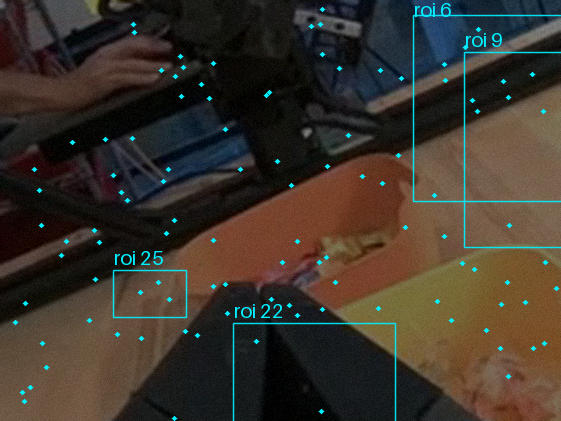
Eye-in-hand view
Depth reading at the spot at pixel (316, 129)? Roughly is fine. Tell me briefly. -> 78 cm, roughly.
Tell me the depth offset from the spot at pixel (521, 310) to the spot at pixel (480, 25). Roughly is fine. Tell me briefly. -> Estimated 309 cm.
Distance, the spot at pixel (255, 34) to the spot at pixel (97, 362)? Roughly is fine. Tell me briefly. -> Best guess: 26 cm.
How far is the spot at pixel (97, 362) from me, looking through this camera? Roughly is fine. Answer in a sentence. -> Its depth is about 63 cm.
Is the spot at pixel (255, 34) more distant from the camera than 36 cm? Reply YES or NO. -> YES
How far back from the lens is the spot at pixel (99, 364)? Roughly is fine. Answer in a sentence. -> The spot at pixel (99, 364) sits about 62 cm away.
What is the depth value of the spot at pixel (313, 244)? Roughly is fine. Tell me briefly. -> Estimated at 60 cm.
